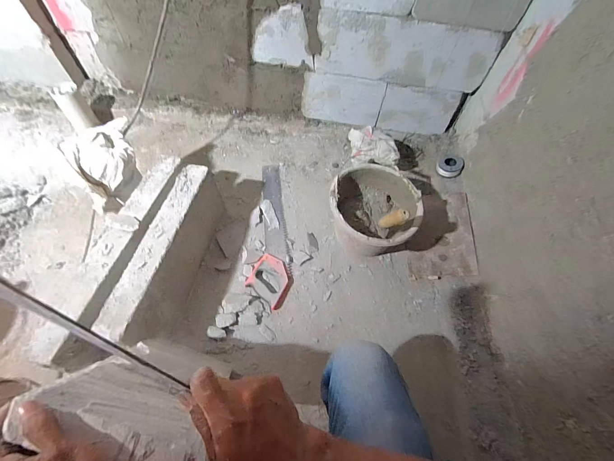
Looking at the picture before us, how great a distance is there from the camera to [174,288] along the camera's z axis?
79.0 centimetres

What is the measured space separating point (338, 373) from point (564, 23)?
0.933 m

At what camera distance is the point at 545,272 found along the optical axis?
64.0 cm

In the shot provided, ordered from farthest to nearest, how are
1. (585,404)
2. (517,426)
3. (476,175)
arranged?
(476,175) > (517,426) > (585,404)

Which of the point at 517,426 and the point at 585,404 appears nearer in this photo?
the point at 585,404

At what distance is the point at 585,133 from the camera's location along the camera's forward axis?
59.6cm

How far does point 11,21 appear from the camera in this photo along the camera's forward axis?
1.045 metres

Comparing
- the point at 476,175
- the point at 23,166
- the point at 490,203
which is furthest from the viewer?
the point at 23,166

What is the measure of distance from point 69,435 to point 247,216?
2.548 feet

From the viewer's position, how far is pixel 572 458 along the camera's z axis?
52.7 cm

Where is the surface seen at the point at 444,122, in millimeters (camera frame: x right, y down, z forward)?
(550, -434, 1200)

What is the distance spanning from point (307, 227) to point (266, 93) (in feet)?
1.927

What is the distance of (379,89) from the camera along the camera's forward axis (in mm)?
1120

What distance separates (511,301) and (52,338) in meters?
1.036

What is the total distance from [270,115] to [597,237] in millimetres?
1113

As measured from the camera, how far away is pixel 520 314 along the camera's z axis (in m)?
0.703

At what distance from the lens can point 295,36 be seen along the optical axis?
1.007 meters

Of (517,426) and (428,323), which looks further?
(428,323)

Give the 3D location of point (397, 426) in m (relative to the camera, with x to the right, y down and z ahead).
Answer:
(0.144, 0.314, 0.479)

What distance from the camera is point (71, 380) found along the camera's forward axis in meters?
0.374

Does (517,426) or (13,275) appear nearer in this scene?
(517,426)

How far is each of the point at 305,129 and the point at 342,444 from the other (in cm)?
115.6

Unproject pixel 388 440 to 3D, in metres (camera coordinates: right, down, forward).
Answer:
(0.126, 0.323, 0.460)
